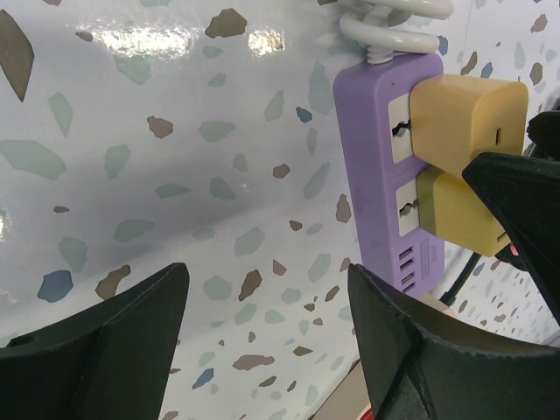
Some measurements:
**How far is it, along the gripper's heading, from the fingertips to the strip seen at (x=376, y=175) (centimeters)? Reply in plain English.**
5.7 cm more.

**distance left right from fingers to the strip seen at (x=376, y=175) (centimeters)? Reply in plain English.**
5.8 cm right.

